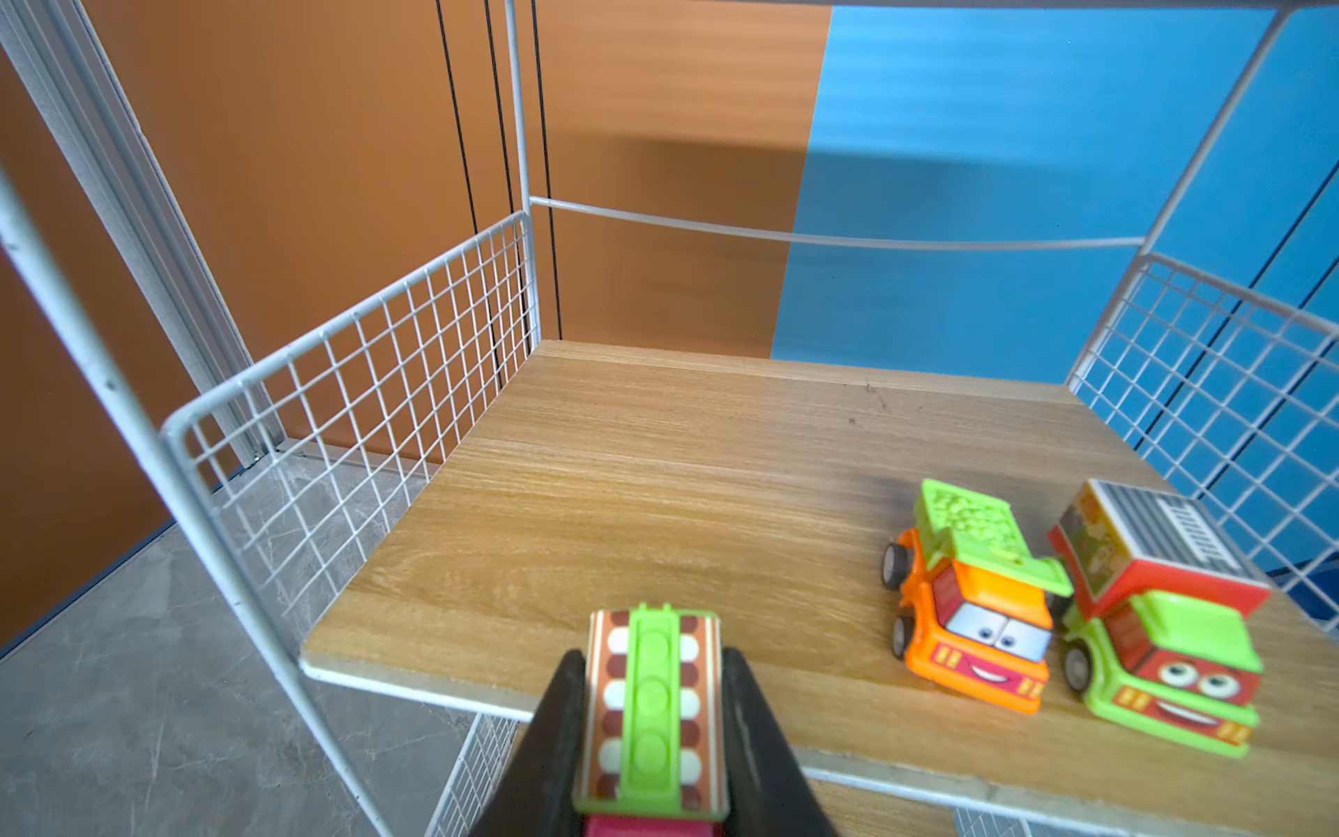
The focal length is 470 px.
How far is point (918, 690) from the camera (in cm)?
12.3
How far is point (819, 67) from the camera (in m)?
0.318
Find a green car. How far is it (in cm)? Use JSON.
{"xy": [1164, 669], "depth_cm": 10.6}
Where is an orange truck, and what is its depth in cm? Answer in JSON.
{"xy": [973, 585], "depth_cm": 11.2}
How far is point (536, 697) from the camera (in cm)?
12.2
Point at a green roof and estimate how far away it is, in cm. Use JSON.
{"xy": [1192, 626], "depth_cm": 10.6}
